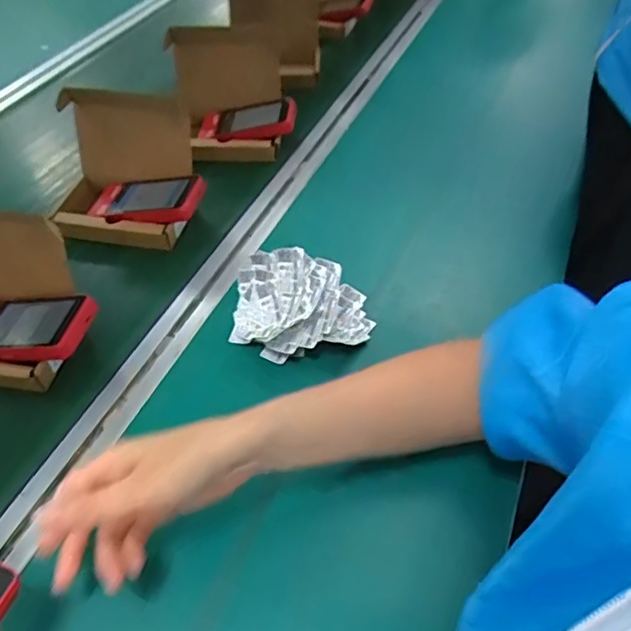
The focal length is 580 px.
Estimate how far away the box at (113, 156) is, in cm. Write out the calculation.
Opposite edges: (122, 92), (122, 246)
Real span ≈ 16.7 cm
Span in pixels = 246 − 92 = 154 px
Distance = focal length × real span / span in pixels = 580 × 16.7 / 154 = 62.9 cm
